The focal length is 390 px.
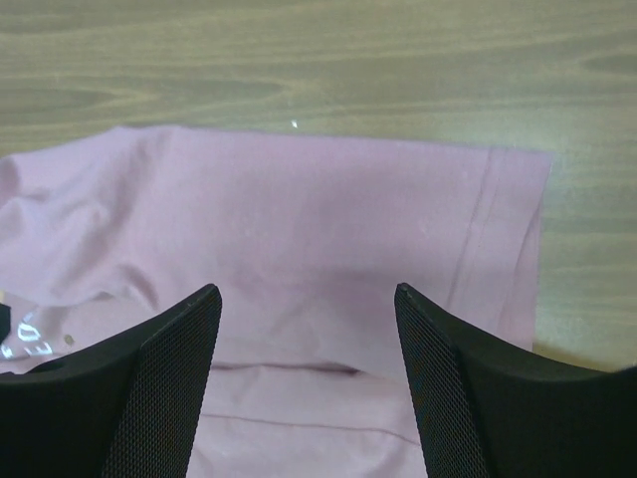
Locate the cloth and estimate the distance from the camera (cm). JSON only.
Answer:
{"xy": [318, 229], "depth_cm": 21.3}

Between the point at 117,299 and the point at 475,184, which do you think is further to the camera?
the point at 117,299

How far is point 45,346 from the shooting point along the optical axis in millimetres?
256

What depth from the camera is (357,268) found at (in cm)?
21.1

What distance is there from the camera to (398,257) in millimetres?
206

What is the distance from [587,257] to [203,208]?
202 millimetres

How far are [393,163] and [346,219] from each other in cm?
3.8

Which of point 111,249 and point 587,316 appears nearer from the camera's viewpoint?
point 587,316

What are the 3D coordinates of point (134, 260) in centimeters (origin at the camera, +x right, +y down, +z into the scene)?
(-11.3, 1.2, 23.6)

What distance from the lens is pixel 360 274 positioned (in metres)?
0.21

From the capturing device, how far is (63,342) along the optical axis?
0.26 meters

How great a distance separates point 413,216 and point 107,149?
0.571ft

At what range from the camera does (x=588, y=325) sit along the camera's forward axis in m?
0.19

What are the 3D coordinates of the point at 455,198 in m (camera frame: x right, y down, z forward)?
(0.066, -0.021, 0.193)

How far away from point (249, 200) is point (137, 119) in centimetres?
8.5

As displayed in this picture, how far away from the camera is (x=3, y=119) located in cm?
25.0

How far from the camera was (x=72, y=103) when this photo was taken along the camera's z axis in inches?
9.36

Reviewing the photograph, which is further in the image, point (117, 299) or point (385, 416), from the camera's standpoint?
point (117, 299)
